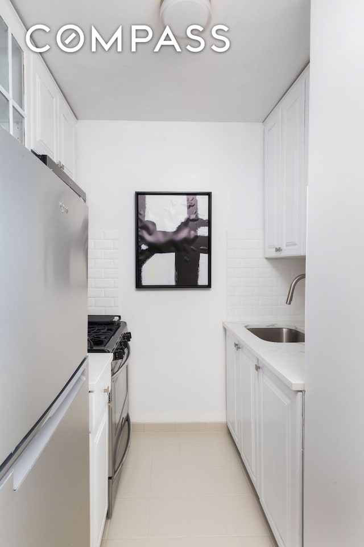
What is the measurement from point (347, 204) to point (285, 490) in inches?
45.6

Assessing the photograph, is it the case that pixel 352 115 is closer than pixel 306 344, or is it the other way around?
pixel 352 115

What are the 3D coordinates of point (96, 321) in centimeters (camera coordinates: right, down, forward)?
(-60, 34, 222)

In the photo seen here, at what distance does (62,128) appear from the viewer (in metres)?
2.07

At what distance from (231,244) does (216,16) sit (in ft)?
4.83

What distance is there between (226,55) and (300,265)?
1.58 meters

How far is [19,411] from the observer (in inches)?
21.9

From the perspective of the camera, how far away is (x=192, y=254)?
2.50 metres

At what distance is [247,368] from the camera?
1.90 m

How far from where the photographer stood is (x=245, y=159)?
2.54 m

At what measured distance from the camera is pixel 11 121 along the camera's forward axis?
1.39 metres

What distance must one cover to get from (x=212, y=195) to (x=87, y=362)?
5.87ft

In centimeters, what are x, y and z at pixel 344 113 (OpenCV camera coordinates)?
(50, -49, 97)

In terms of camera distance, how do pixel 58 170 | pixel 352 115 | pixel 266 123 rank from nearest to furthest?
1. pixel 352 115
2. pixel 58 170
3. pixel 266 123

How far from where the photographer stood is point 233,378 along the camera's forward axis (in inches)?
90.1

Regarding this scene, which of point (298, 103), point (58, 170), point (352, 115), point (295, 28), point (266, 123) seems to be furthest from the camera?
point (266, 123)

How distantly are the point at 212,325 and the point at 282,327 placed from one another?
535 mm

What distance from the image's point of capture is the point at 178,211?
249cm

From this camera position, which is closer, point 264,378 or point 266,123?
point 264,378

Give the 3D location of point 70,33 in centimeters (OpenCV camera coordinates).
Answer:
(-56, -119, 158)

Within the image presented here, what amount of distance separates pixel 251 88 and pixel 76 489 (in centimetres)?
224

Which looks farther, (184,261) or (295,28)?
(184,261)

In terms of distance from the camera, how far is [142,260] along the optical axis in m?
2.48
